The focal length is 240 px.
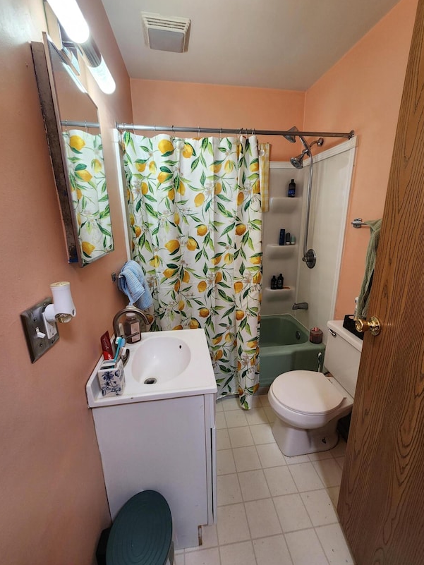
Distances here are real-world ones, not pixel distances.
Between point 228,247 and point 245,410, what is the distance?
130cm

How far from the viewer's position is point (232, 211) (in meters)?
1.64

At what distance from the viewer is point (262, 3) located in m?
1.24

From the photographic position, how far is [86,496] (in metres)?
0.78

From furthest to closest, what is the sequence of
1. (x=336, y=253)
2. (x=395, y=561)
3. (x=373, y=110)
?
(x=336, y=253), (x=373, y=110), (x=395, y=561)

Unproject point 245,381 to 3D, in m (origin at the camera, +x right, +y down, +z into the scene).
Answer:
(0.27, 0.77, 1.82)

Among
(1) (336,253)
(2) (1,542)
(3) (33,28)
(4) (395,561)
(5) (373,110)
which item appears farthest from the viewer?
(1) (336,253)

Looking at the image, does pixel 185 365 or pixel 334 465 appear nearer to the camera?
pixel 185 365

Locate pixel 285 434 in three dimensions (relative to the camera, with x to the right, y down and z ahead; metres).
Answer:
(0.48, 0.99, 1.51)

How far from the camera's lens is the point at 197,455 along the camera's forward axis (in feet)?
3.20

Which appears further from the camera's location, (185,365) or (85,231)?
(185,365)

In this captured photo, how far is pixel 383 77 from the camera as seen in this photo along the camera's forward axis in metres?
1.30

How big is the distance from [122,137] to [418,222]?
62.0 inches

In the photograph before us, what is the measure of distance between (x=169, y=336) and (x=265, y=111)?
6.81ft

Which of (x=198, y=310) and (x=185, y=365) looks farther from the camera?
(x=198, y=310)

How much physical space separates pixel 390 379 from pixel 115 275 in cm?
127

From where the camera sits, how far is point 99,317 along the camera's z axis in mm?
1026

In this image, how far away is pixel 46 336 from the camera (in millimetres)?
587

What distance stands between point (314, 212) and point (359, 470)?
1852 millimetres

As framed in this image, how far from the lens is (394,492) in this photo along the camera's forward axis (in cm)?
74

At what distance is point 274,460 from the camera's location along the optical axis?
1480 millimetres

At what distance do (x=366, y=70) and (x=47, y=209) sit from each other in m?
1.89

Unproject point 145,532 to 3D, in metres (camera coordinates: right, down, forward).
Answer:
(-0.23, 0.89, 0.83)
